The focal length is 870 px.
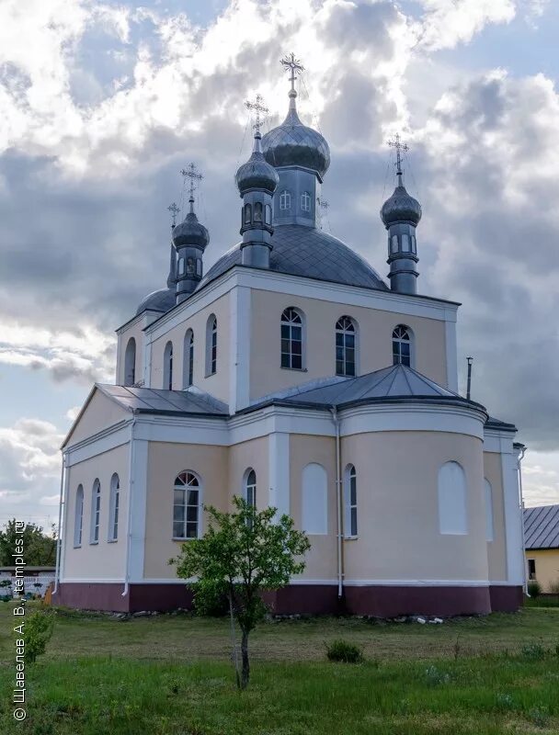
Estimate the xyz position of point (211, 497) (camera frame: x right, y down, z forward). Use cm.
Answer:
(-181, 344, 2311)

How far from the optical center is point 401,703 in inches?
350

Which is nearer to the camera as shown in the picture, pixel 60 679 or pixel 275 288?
pixel 60 679

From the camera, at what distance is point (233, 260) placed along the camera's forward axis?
1062 inches

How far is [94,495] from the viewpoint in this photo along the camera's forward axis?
84.0 feet

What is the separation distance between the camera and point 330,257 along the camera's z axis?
2678cm

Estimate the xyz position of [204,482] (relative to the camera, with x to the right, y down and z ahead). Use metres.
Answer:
(-1.98, 3.05, 23.08)

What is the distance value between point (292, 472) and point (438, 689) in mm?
11654

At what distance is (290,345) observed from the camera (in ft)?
80.4

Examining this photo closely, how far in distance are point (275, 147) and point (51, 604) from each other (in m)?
16.6

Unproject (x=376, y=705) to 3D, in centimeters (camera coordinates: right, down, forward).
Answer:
(100, 347, 897)

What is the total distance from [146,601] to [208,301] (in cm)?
875

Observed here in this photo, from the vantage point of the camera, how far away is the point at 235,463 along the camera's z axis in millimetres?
23047

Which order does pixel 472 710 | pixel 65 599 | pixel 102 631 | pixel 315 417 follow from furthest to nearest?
1. pixel 65 599
2. pixel 315 417
3. pixel 102 631
4. pixel 472 710

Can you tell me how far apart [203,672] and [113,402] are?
45.3ft

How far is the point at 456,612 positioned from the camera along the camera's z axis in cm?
1941

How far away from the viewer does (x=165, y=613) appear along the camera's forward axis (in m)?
21.4

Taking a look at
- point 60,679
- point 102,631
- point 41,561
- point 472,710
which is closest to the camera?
point 472,710

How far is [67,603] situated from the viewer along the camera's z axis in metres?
25.6

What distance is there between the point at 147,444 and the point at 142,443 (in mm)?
128

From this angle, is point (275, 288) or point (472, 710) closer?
point (472, 710)

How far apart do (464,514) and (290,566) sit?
10.1 metres

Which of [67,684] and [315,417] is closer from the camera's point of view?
[67,684]
